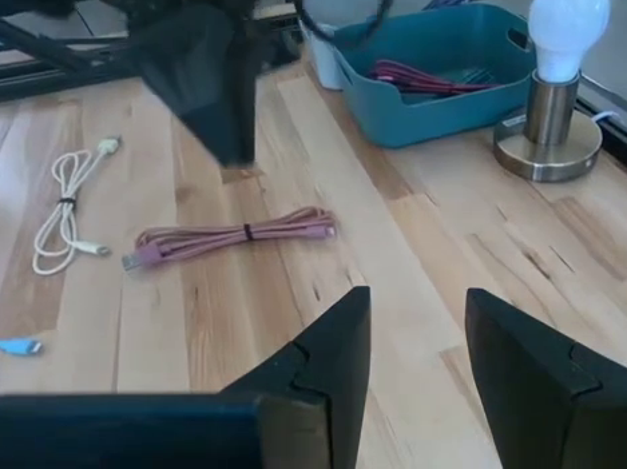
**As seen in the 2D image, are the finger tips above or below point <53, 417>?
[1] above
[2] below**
1

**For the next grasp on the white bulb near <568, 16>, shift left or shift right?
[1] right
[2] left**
1

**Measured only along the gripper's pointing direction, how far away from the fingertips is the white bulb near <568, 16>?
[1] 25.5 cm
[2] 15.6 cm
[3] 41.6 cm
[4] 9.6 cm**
1

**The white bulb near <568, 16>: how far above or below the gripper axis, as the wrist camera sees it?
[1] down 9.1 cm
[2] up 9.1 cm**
2

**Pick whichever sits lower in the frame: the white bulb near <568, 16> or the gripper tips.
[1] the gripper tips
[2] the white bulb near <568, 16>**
1

